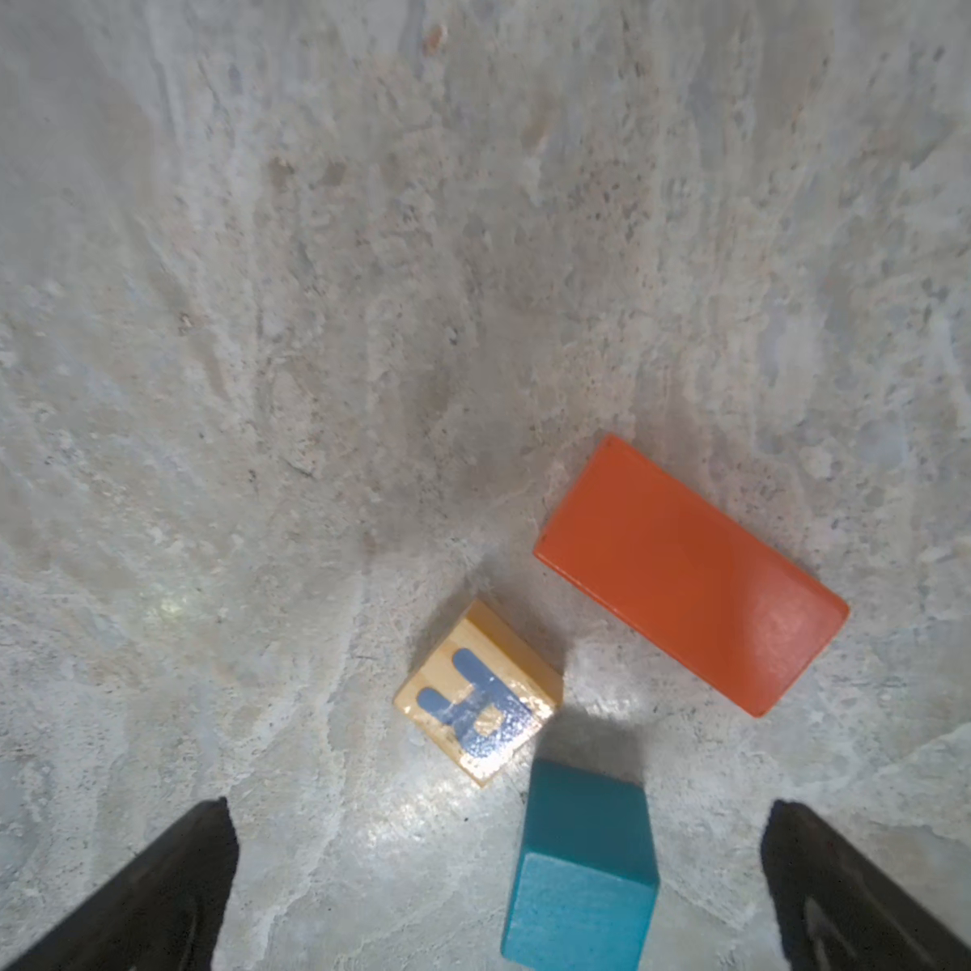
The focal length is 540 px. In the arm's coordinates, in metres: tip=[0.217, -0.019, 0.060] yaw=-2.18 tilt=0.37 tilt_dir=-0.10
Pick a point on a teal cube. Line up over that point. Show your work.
Teal cube: pixel (578, 875)
Going straight down, the gripper lands at: (515, 732)
Gap right in the picture ≈ 0.015 m
Gap up in the picture ≈ -0.021 m
Picture right, in the arm's axes = (cos(yaw), sin(yaw)) = (cos(-2.18), sin(-2.18)) = (-0.572, -0.820)
Picture up, in the arm's axes = (-sin(yaw), cos(yaw)) = (0.820, -0.572)
Move = gap right × picture right + gap up × picture up = 0.015 × (-0.572, -0.820) + (-0.021) × (0.820, -0.572) = (-0.026, 0.000) m
Target = tip + move = (0.217, -0.019) + (-0.026, 0.000) = (0.191, -0.019) m
Length of the move = √((-0.026)² + 0.000²) = 0.026 m
Lined up to begin with (within 0.02 m)? 0.026 ≥ 0.02, so no
